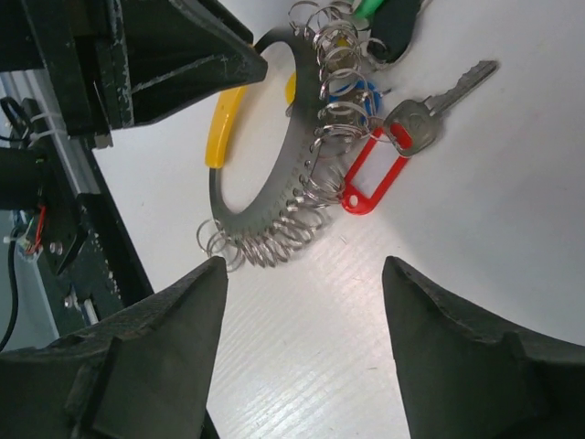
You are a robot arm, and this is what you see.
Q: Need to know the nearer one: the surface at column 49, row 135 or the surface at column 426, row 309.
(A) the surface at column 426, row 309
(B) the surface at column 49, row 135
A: (A)
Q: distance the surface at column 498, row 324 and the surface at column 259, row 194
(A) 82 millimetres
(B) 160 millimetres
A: (B)
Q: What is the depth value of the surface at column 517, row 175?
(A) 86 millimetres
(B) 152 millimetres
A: (B)
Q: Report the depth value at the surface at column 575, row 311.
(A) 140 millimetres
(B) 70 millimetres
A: (A)
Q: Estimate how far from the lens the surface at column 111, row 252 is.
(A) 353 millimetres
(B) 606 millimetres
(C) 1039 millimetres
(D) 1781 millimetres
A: (A)
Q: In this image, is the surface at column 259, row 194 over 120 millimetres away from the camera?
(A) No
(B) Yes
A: (B)
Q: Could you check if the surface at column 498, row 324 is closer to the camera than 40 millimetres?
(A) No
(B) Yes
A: (A)
